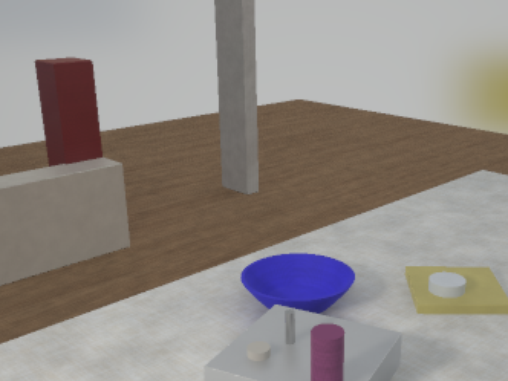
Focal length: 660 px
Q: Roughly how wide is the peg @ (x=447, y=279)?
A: 0.042m
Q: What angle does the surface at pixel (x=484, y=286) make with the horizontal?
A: 0°
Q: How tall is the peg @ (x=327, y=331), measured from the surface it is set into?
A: 0.049m
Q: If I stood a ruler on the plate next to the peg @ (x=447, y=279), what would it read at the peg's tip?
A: 0.013m
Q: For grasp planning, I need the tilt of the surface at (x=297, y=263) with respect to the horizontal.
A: 53°
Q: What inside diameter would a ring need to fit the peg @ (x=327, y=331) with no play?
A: 0.027m
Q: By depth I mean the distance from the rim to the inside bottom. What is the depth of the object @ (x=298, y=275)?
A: 0.030m
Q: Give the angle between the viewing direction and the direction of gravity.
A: 73°
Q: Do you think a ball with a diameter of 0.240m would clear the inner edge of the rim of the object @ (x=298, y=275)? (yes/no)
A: No
